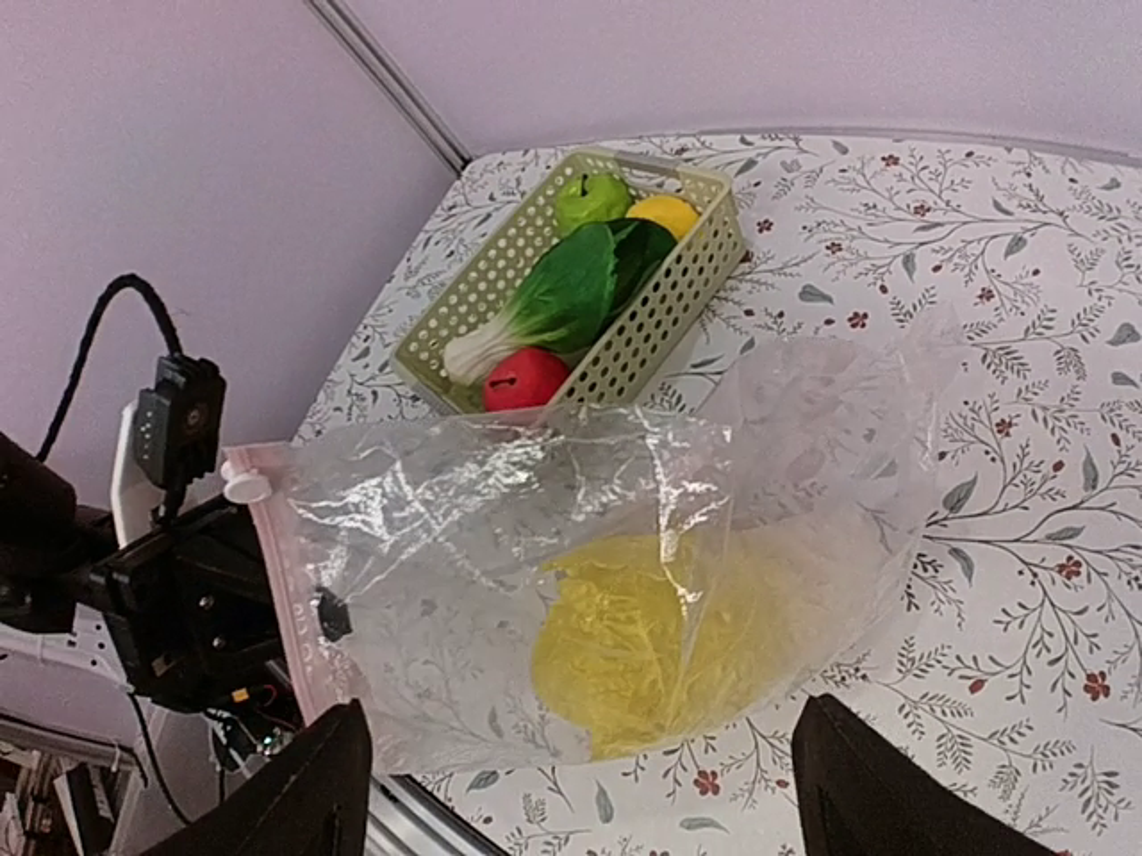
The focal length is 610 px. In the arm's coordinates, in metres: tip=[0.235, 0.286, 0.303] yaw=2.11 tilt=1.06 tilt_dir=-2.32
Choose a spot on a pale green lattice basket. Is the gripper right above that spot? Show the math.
Pale green lattice basket: pixel (686, 286)
Spot straight below the gripper: (806, 737)
Offset right in the picture ≈ -0.027 m
Offset up in the picture ≈ 0.339 m
Picture right, in the arm's axes = (cos(yaw), sin(yaw)) = (cos(2.11), sin(2.11)) = (-0.513, 0.858)
Picture up, in the arm's axes = (-sin(yaw), cos(yaw)) = (-0.858, -0.513)
Move = offset right × picture right + offset up × picture up = -0.027 × (-0.513, 0.858) + 0.339 × (-0.858, -0.513) = (-0.277, -0.197) m
New position = tip + move = (0.235, 0.286) + (-0.277, -0.197) = (-0.042, 0.089) m
Length of the move = √((-0.277)² + (-0.197)²) = 0.340 m
Lined up (within 0.02 m)? 0.340 ≥ 0.02, so no
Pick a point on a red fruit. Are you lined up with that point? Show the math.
Red fruit: pixel (523, 378)
Spot straight below the gripper: (806, 737)
Offset right in the picture ≈ -0.160 m
Offset up in the picture ≈ 0.276 m
Picture right, in the arm's axes = (cos(yaw), sin(yaw)) = (cos(2.11), sin(2.11)) = (-0.513, 0.858)
Picture up, in the arm's axes = (-sin(yaw), cos(yaw)) = (-0.858, -0.513)
Move = offset right × picture right + offset up × picture up = -0.160 × (-0.513, 0.858) + 0.276 × (-0.858, -0.513) = (-0.155, -0.279) m
New position = tip + move = (0.235, 0.286) + (-0.155, -0.279) = (0.080, 0.007) m
Length of the move = √((-0.155)² + (-0.279)²) = 0.319 m
Lined up (within 0.02 m)? 0.319 ≥ 0.02, so no
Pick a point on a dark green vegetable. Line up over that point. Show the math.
Dark green vegetable: pixel (571, 286)
Spot straight below the gripper: (806, 737)
Offset right in the picture ≈ -0.092 m
Offset up in the picture ≈ 0.304 m
Picture right, in the arm's axes = (cos(yaw), sin(yaw)) = (cos(2.11), sin(2.11)) = (-0.513, 0.858)
Picture up, in the arm's axes = (-sin(yaw), cos(yaw)) = (-0.858, -0.513)
Move = offset right × picture right + offset up × picture up = -0.092 × (-0.513, 0.858) + 0.304 × (-0.858, -0.513) = (-0.214, -0.235) m
New position = tip + move = (0.235, 0.286) + (-0.214, -0.235) = (0.021, 0.051) m
Length of the move = √((-0.214)² + (-0.235)²) = 0.318 m
Lined up already (within 0.02 m)? 0.318 ≥ 0.02, so no
